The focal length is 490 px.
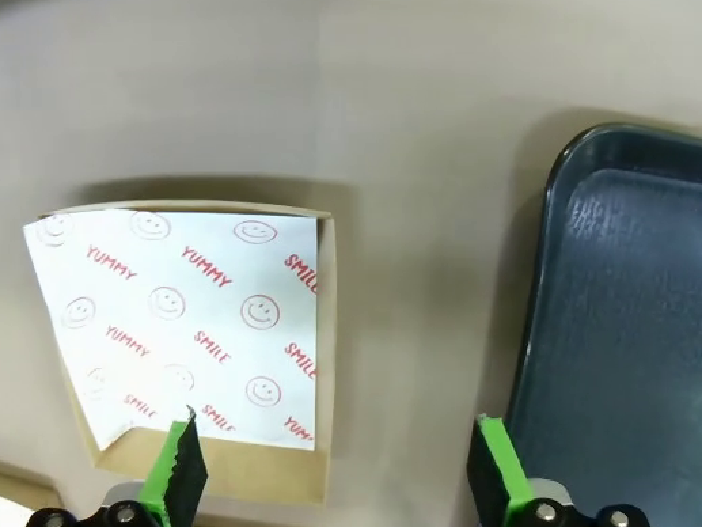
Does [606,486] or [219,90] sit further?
[606,486]

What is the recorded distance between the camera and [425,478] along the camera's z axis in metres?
0.240

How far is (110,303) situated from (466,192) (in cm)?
16.7

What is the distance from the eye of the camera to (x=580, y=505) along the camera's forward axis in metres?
0.241

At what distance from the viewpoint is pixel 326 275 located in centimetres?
20.9

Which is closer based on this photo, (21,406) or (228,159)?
(228,159)

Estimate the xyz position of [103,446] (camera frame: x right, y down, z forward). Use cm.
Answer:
(-13.3, 9.7, 23.0)

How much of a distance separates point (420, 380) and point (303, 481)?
7.8 cm

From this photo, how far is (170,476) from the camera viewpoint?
4.04 inches

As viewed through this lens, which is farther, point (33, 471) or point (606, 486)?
point (33, 471)

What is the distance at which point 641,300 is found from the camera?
7.96 inches

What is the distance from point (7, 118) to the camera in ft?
0.646

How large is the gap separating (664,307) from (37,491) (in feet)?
1.331

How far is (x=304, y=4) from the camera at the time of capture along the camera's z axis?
17.5cm

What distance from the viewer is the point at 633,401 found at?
0.218 meters

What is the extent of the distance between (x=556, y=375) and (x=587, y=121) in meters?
0.116

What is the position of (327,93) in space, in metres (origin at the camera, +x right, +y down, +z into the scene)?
(-0.009, -0.067, 0.185)
